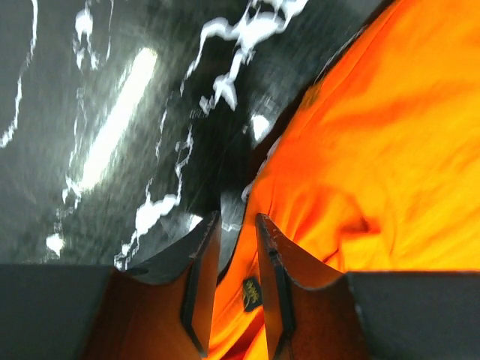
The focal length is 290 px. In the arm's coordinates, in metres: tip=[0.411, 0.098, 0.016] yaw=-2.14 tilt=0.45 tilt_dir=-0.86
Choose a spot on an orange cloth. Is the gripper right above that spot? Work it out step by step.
Orange cloth: at (369, 181)
Where the gripper would land: (236, 216)
Error right in the image ≈ 0.067 m
Error up in the image ≈ 0.019 m
Image right, in the arm's axes = (cos(yaw), sin(yaw)) = (cos(-2.14), sin(-2.14)) = (-0.539, -0.842)
Image up, in the arm's axes = (-sin(yaw), cos(yaw)) = (0.842, -0.539)
Move = error right * image right + error up * image up = 0.067 * (-0.539, -0.842) + 0.019 * (0.842, -0.539) = (-0.020, -0.067) m
New position = tip + move = (0.411, 0.098) + (-0.020, -0.067) = (0.391, 0.031) m
Distance to move = sqrt((-0.020)^2 + (-0.067)^2) = 0.070 m
Lined up (within 0.02 m)? 0.070 >= 0.02, so no
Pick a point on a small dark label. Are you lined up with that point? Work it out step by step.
Small dark label: at (252, 292)
Where the gripper would land: (236, 216)
Error right in the image ≈ 0.007 m
Error up in the image ≈ -0.038 m
Image right, in the arm's axes = (cos(yaw), sin(yaw)) = (cos(-2.14), sin(-2.14)) = (-0.539, -0.842)
Image up, in the arm's axes = (-sin(yaw), cos(yaw)) = (0.842, -0.539)
Move = error right * image right + error up * image up = 0.007 * (-0.539, -0.842) + (-0.038) * (0.842, -0.539) = (-0.036, 0.015) m
New position = tip + move = (0.411, 0.098) + (-0.036, 0.015) = (0.375, 0.113) m
Distance to move = sqrt((-0.036)^2 + 0.015^2) = 0.039 m
Lined up (within 0.02 m)? 0.039 >= 0.02, so no
